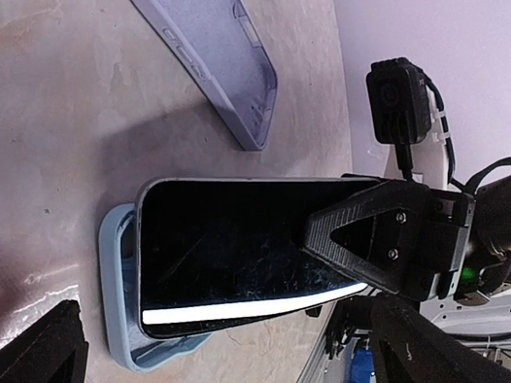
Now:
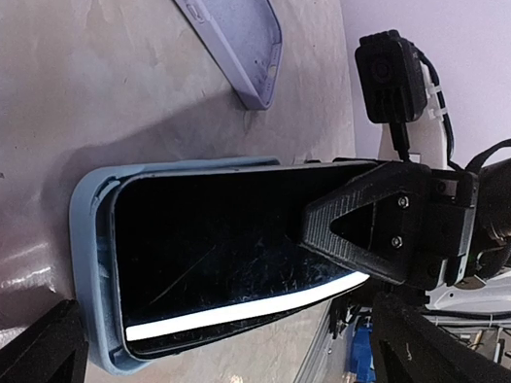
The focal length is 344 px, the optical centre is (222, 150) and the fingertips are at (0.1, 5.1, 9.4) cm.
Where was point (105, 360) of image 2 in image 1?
[127, 357]
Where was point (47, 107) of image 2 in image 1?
[81, 157]
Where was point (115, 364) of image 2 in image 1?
[135, 361]
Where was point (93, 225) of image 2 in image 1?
[118, 247]
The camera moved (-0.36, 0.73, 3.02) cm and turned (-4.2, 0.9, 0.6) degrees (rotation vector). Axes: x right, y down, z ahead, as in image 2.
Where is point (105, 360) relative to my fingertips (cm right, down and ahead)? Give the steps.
In image 1: (127, 357)
Lens distortion: too large to triangulate
Depth by eye ≈ 9.4 cm
Right of the camera ≈ -3.8 cm
Down from the camera ≈ 6.9 cm
Offset = (right, down, depth) - fingertips = (-3.8, 6.9, 9.4) - (0.1, 5.1, 9.4) = (-3.9, 1.8, 0.0) cm
If I closed now, would that point be between the fingertips? maybe
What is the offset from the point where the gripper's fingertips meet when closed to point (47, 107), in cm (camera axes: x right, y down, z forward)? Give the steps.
In image 1: (81, 157)
Lens distortion: too large to triangulate
Depth by eye ≈ 9.3 cm
Right of the camera ≈ -5.2 cm
Down from the camera ≈ -1.3 cm
Offset = (right, down, depth) - fingertips = (-5.2, -1.3, 9.3) - (0.1, 5.1, 9.4) = (-5.3, -6.4, -0.1) cm
If I closed now, would that point be between the fingertips? no
